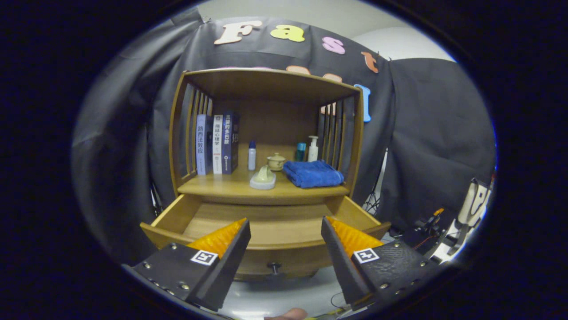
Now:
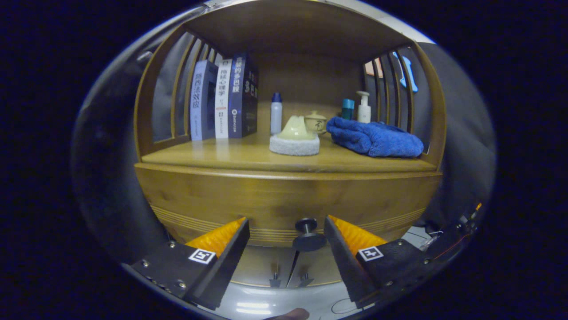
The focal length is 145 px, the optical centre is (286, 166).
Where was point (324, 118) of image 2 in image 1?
[283, 159]
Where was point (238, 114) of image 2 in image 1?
[229, 159]
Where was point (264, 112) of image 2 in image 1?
[243, 152]
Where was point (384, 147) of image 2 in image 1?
[307, 183]
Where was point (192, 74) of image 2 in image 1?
[196, 125]
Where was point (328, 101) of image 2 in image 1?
[289, 141]
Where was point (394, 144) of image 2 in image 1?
[315, 181]
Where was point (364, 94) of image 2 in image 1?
[314, 138]
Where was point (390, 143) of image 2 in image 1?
[312, 181]
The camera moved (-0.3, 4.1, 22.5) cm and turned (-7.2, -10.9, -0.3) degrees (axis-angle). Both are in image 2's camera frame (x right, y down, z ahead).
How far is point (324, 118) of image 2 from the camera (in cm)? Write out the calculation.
Same point in image 1: (283, 159)
Lens distortion: too large to triangulate
Depth: about 37.2 cm
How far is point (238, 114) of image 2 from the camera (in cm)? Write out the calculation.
Same point in image 1: (229, 159)
Lens distortion: too large to triangulate
Depth: about 30.2 cm
